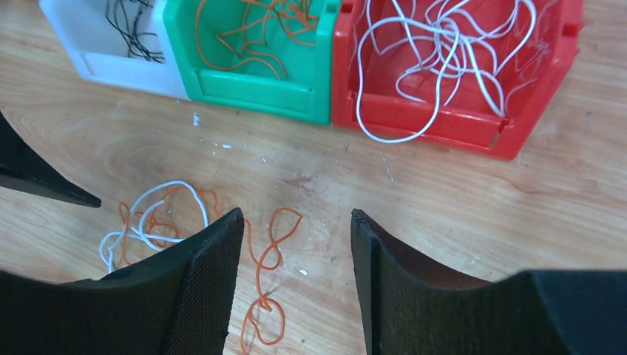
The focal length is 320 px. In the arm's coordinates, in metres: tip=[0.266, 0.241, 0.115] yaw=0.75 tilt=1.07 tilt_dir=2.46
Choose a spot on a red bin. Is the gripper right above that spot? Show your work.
Red bin: at (466, 129)
Spot straight below the gripper: (335, 224)
Error right in the image ≈ 0.090 m
Error up in the image ≈ 0.056 m
Image right, in the arm's axes = (cos(yaw), sin(yaw)) = (cos(0.75), sin(0.75)) = (0.732, 0.682)
Image up, in the arm's axes = (-sin(yaw), cos(yaw)) = (-0.682, 0.732)
Move = error right * image right + error up * image up = 0.090 * (0.732, 0.682) + 0.056 * (-0.682, 0.732) = (0.028, 0.102) m
New position = tip + move = (0.266, 0.241) + (0.028, 0.102) = (0.294, 0.343) m
Length of the move = sqrt(0.028^2 + 0.102^2) = 0.106 m
Lined up (within 0.02 m)? 0.106 >= 0.02, so no
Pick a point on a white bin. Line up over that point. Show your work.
White bin: at (92, 41)
Spot straight below the gripper: (335, 224)
Error right in the image ≈ -0.209 m
Error up in the image ≈ 0.162 m
Image right, in the arm's axes = (cos(yaw), sin(yaw)) = (cos(0.75), sin(0.75)) = (0.732, 0.682)
Image up, in the arm's axes = (-sin(yaw), cos(yaw)) = (-0.682, 0.732)
Move = error right * image right + error up * image up = -0.209 * (0.732, 0.682) + 0.162 * (-0.682, 0.732) = (-0.263, -0.024) m
New position = tip + move = (0.266, 0.241) + (-0.263, -0.024) = (0.003, 0.217) m
Length of the move = sqrt((-0.263)^2 + (-0.024)^2) = 0.264 m
Lined up before moving (within 0.02 m)? 0.264 >= 0.02, so no
